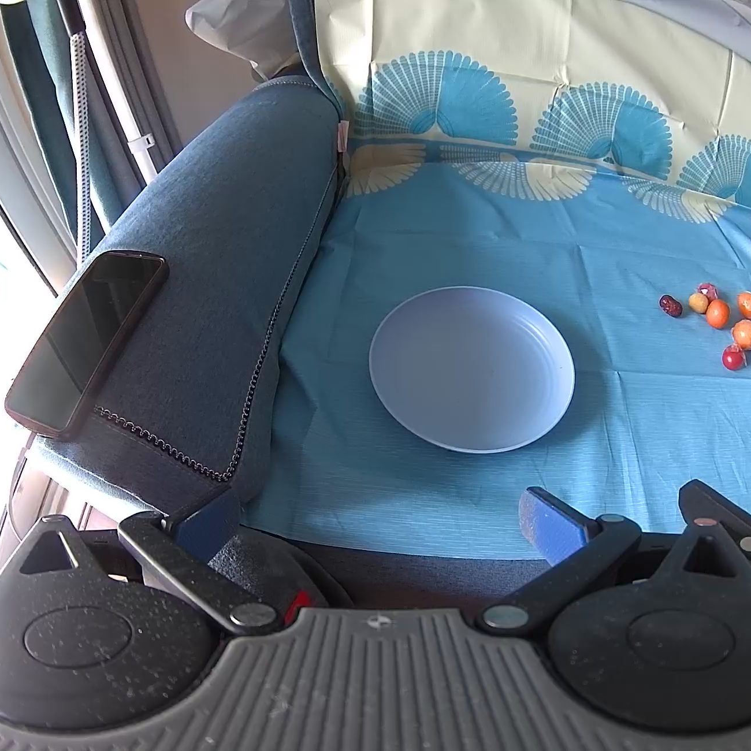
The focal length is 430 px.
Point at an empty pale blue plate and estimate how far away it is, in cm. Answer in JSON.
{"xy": [471, 370], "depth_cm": 41.5}
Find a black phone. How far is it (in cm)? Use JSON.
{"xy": [86, 341], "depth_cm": 25.0}
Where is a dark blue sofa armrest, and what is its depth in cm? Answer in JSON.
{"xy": [220, 260], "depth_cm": 34.9}
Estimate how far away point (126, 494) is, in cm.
24.3
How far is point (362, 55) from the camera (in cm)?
53.0
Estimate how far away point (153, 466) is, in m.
0.25
